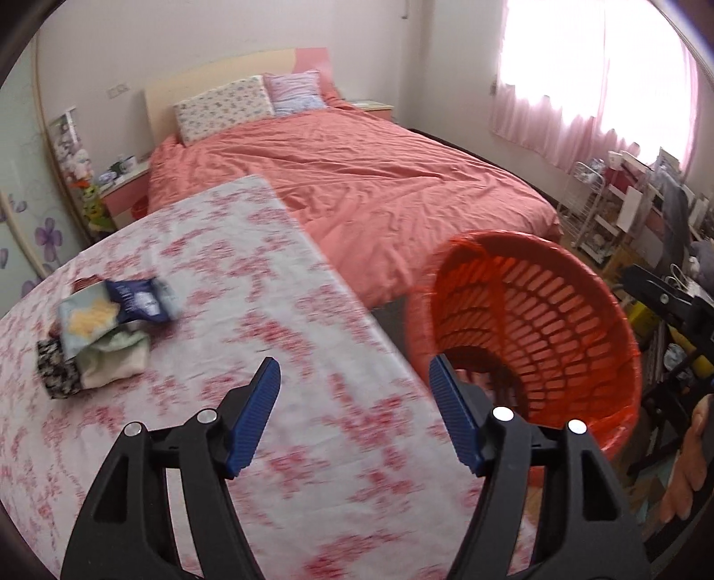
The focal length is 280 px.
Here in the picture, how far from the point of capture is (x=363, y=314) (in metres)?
0.206

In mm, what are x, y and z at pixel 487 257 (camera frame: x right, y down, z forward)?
(159, -41, 302)

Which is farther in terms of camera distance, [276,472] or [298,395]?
[298,395]

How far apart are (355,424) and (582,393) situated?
1.001ft

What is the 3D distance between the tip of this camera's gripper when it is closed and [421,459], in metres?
0.074

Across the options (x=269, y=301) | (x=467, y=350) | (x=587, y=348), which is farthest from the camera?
(x=467, y=350)

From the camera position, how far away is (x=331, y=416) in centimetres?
15.4

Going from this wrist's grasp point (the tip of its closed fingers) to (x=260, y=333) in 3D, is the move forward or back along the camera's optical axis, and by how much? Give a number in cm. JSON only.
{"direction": "forward", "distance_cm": 6.2}

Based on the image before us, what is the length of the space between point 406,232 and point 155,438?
2.198 feet

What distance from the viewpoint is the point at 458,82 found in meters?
1.969

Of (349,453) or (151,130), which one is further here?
(151,130)

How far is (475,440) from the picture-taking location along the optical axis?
6.5cm

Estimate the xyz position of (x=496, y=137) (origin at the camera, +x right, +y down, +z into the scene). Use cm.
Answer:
(129.7, -141.4, 199.9)

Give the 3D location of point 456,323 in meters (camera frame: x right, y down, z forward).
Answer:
(0.149, 0.047, 0.386)

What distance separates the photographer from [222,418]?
0.226 ft

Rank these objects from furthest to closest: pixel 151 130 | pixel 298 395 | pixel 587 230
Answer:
pixel 587 230 > pixel 151 130 > pixel 298 395

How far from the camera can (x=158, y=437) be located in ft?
0.202

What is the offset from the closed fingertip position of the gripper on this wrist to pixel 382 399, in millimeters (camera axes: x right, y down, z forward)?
(17, 33, 31)

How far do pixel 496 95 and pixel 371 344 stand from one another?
8.492ft

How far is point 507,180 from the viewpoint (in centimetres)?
95.7

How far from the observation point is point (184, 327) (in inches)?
7.61

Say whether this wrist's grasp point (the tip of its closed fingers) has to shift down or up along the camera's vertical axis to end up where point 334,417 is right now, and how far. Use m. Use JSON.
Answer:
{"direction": "down", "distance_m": 0.041}

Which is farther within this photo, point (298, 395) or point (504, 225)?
point (504, 225)

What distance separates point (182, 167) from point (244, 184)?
3.674ft

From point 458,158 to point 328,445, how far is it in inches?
51.83

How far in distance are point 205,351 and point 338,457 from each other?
0.397 ft

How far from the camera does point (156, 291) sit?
0.641 ft
